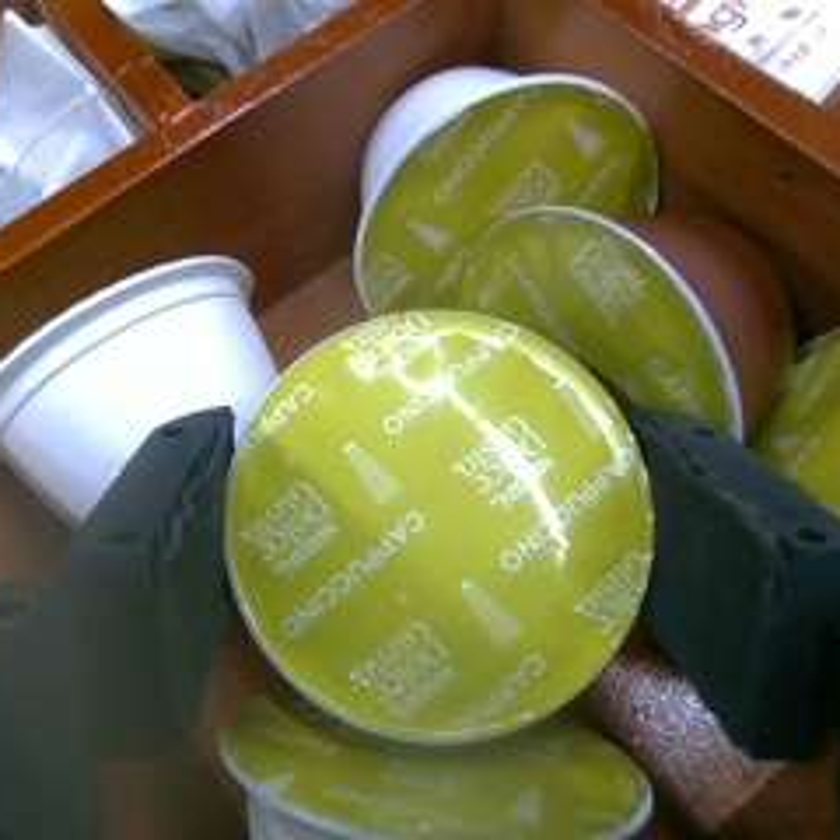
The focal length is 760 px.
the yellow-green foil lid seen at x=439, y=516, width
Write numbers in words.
five centimetres

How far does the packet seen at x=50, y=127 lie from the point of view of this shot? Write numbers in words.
thirteen centimetres

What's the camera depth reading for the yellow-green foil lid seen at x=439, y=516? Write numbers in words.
eight centimetres

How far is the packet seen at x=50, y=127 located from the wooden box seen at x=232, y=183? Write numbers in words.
four centimetres

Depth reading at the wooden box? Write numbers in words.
thirteen centimetres

